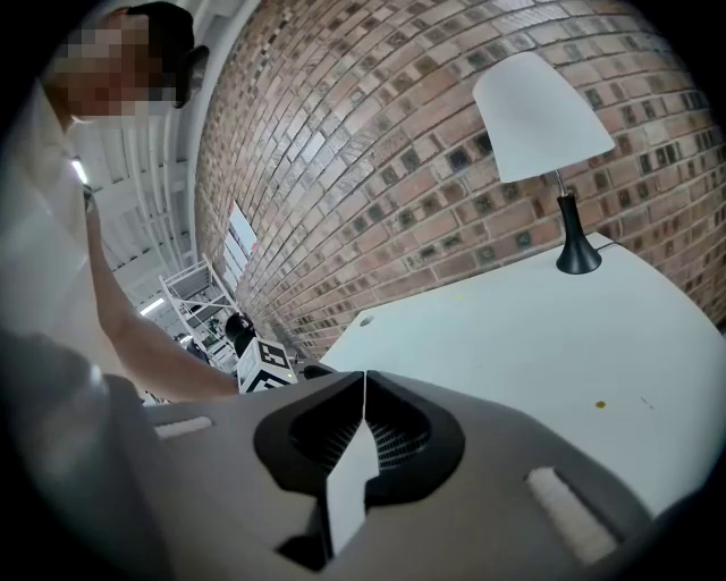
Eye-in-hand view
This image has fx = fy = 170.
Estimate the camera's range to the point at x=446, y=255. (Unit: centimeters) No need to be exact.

Approximately 45 cm

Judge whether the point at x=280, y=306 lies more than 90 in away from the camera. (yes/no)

No

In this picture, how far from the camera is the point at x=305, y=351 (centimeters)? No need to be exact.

Approximately 133 cm

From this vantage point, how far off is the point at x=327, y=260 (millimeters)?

Approximately 687 mm

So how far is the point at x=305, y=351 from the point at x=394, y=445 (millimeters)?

Approximately 1426 mm

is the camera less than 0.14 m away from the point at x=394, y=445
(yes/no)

Yes

